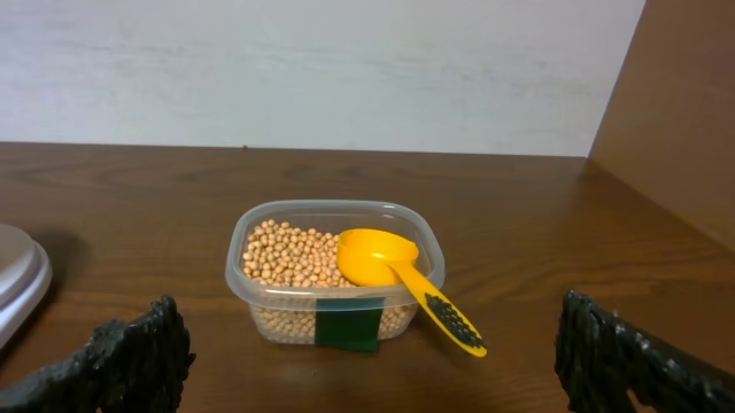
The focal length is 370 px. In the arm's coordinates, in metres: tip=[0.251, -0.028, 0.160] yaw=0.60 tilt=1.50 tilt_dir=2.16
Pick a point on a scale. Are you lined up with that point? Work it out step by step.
Scale: pixel (24, 258)
Where the gripper would land if lowered straight down: below the picture
Error right in the picture ≈ -0.258 m
Error up in the picture ≈ 0.167 m
Picture right, in the arm's axes = (cos(yaw), sin(yaw)) = (cos(0.60), sin(0.60)) = (0.825, 0.565)
Picture up, in the arm's axes = (-sin(yaw), cos(yaw)) = (-0.565, 0.825)
Move = error right · picture right + error up · picture up = -0.258 · (0.825, 0.565) + 0.167 · (-0.565, 0.825) = (-0.307, -0.008) m
New position = tip + move = (0.251, -0.028) + (-0.307, -0.008) = (-0.056, -0.036) m
Distance to move = √((-0.307)² + (-0.008)²) = 0.307 m
Lined up (within 0.02 m)? 0.307 ≥ 0.02, so no
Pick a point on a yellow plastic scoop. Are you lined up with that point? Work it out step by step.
Yellow plastic scoop: pixel (376, 254)
Where the gripper would land if lowered straight down: below the picture
Error right in the picture ≈ 0.016 m
Error up in the picture ≈ 0.168 m
Picture right, in the arm's axes = (cos(yaw), sin(yaw)) = (cos(0.60), sin(0.60)) = (0.825, 0.565)
Picture up, in the arm's axes = (-sin(yaw), cos(yaw)) = (-0.565, 0.825)
Move = error right · picture right + error up · picture up = 0.016 · (0.825, 0.565) + 0.168 · (-0.565, 0.825) = (-0.082, 0.148) m
New position = tip + move = (0.251, -0.028) + (-0.082, 0.148) = (0.169, 0.120) m
Distance to move = √((-0.082)² + 0.148²) = 0.169 m
Lined up (within 0.02 m)? 0.169 ≥ 0.02, so no
